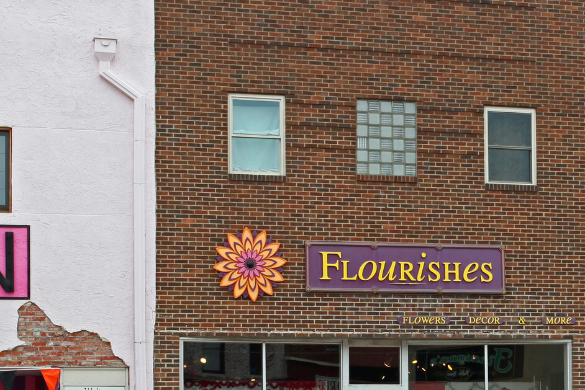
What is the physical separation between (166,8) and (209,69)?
1.13m

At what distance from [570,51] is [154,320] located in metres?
8.17

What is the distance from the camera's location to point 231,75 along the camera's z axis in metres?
22.3

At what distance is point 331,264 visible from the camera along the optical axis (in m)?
22.2

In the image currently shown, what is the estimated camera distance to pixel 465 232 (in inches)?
894

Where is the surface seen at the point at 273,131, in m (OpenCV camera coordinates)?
(-0.29, -1.00, 22.43)

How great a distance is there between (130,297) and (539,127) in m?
7.20

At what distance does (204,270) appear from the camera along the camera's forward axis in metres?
21.8

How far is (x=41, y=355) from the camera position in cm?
2107

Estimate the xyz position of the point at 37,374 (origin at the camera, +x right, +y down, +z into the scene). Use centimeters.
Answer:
(-372, 263, 2105)

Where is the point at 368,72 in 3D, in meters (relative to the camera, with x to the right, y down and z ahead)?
(1.21, -1.95, 22.71)

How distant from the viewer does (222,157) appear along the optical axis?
22.1m

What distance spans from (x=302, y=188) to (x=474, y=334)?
360 cm

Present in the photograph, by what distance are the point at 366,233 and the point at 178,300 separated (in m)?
3.15

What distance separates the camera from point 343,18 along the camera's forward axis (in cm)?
2279

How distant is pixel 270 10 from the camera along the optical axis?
2259cm

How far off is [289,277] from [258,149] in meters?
2.08

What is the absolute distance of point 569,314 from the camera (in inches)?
897
